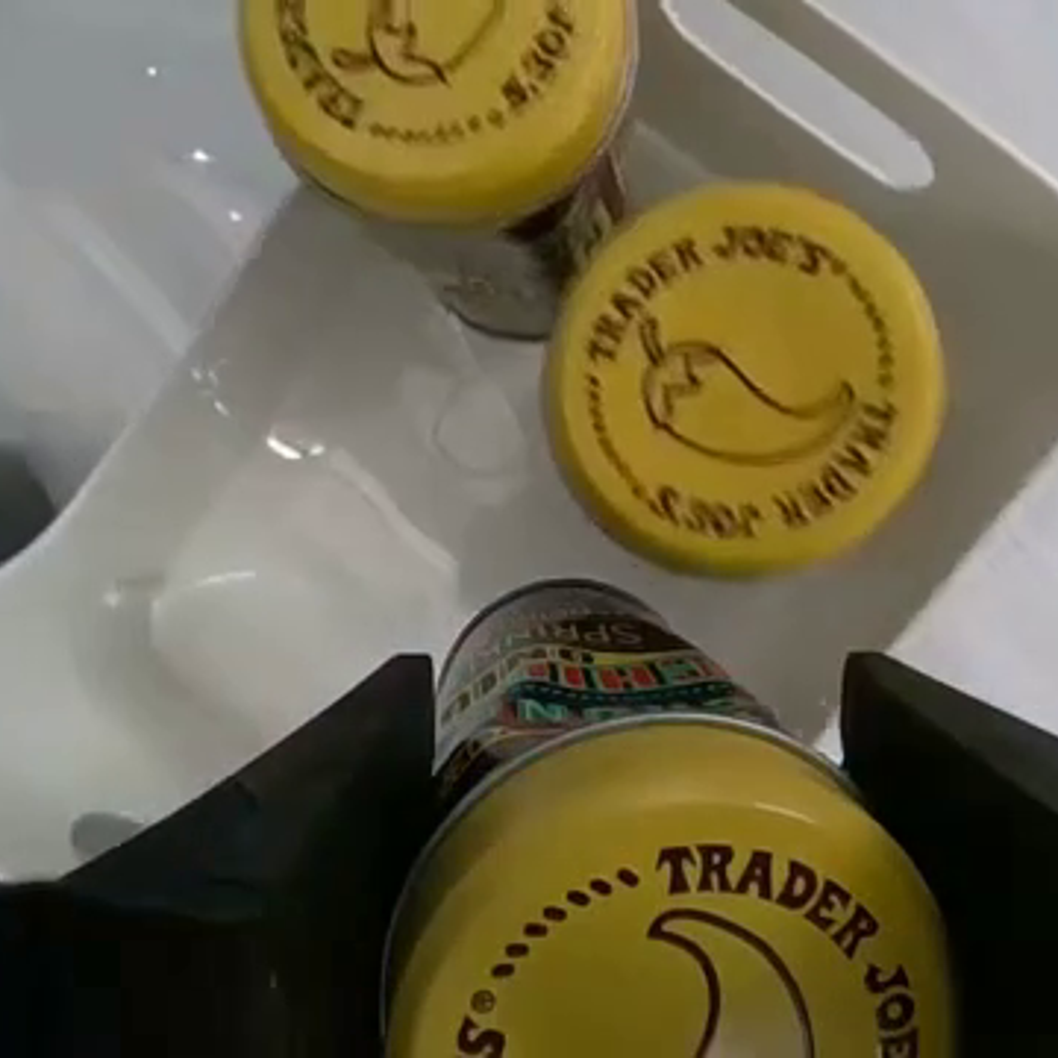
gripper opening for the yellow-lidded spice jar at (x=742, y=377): 48 mm.
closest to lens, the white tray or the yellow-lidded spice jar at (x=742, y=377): The yellow-lidded spice jar.
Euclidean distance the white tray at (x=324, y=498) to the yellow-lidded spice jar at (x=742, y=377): 144 mm.
